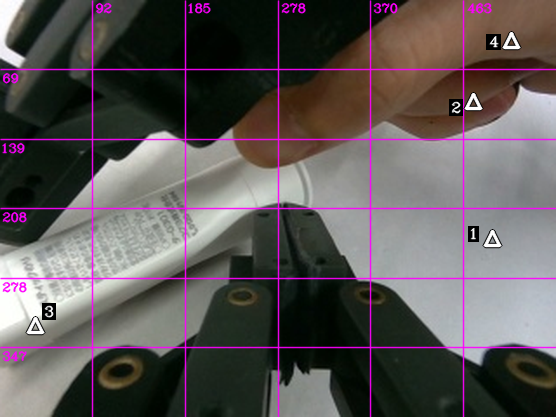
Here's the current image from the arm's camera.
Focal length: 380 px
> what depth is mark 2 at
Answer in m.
Roughly 0.078 metres.
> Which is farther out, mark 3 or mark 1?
Mark 1.
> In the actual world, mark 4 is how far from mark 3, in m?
Roughly 0.101 metres.
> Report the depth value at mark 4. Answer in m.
Roughly 0.053 metres.
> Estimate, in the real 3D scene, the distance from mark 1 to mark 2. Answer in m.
Roughly 0.097 metres.
